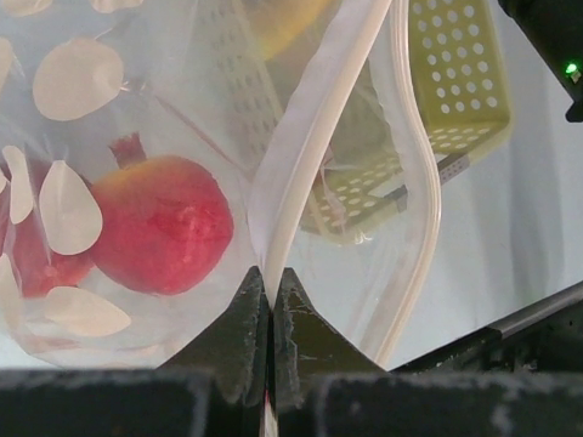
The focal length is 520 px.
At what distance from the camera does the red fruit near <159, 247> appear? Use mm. 252 mm.
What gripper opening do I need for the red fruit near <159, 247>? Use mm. The red fruit near <159, 247>: about 72 mm.
